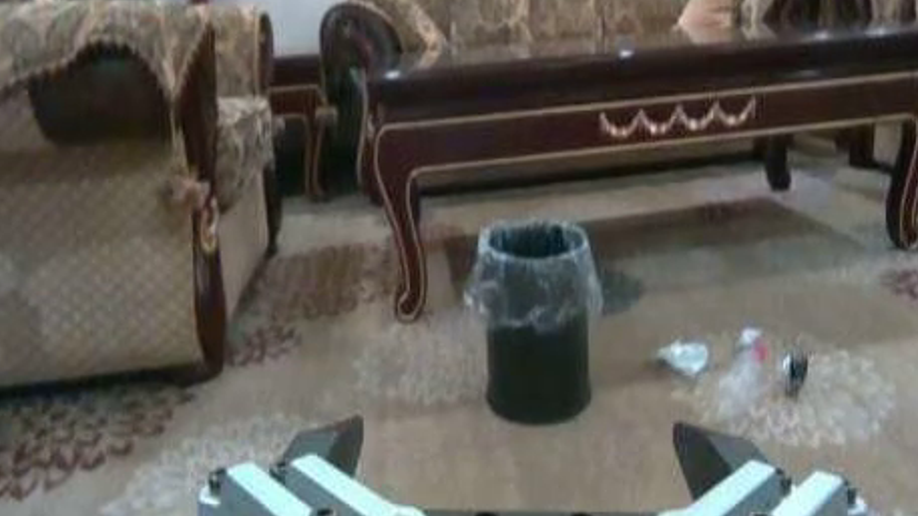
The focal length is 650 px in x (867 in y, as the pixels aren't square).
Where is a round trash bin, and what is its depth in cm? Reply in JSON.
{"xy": [537, 320], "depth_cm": 122.7}
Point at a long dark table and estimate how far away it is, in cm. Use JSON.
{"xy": [659, 95], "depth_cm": 174.6}
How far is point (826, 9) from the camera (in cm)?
285.9
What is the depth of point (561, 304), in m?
1.23
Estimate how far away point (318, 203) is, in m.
2.88
